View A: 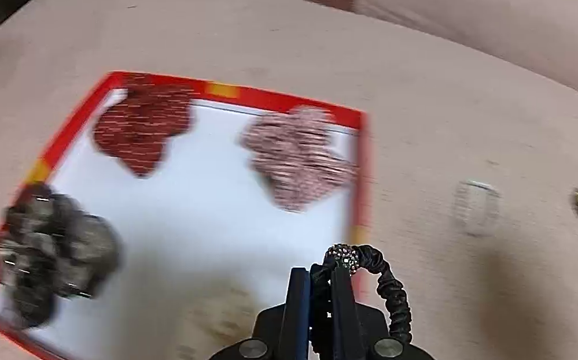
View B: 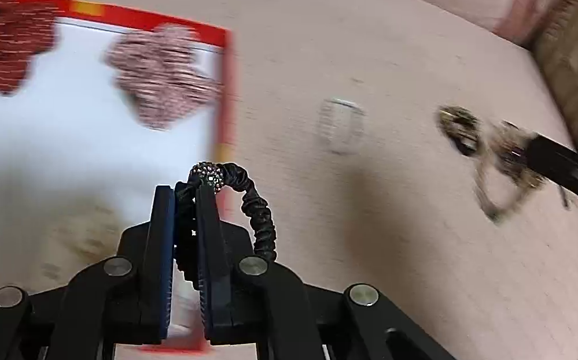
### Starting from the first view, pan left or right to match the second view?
right

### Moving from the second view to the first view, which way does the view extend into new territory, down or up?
up

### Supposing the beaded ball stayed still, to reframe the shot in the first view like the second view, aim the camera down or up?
down

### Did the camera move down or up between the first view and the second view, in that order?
down

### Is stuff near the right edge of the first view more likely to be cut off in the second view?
no

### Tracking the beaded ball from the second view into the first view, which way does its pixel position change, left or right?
right

